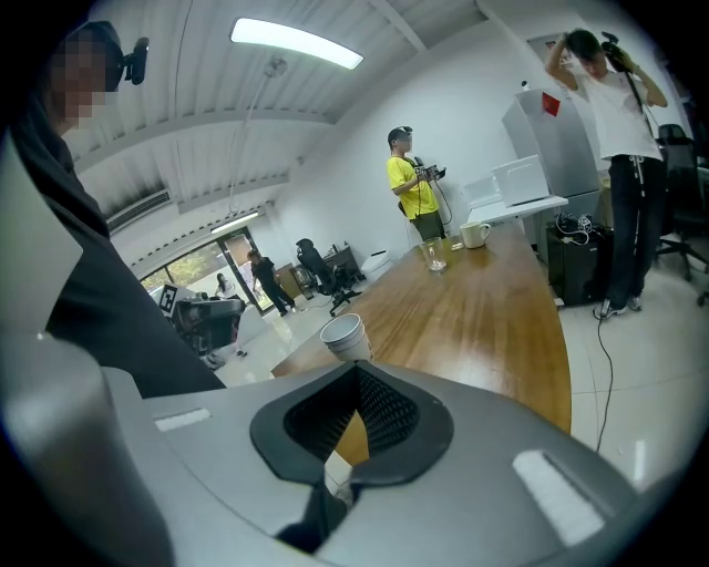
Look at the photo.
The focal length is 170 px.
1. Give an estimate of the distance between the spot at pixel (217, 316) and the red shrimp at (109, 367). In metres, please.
not visible
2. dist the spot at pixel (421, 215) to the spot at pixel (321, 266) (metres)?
1.36
